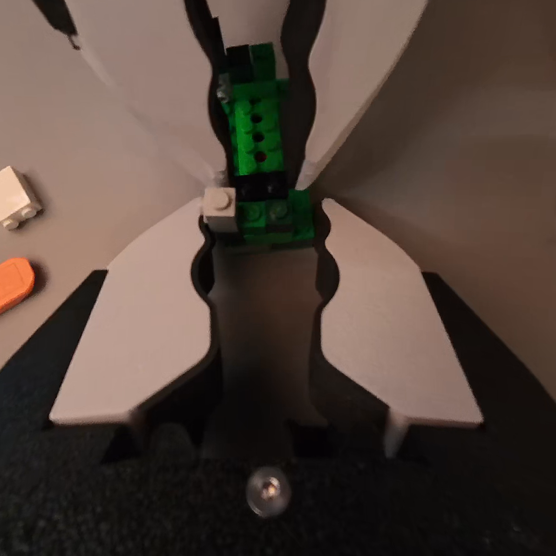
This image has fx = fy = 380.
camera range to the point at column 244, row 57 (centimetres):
11.5
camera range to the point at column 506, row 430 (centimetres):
6.6
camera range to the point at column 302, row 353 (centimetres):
13.8
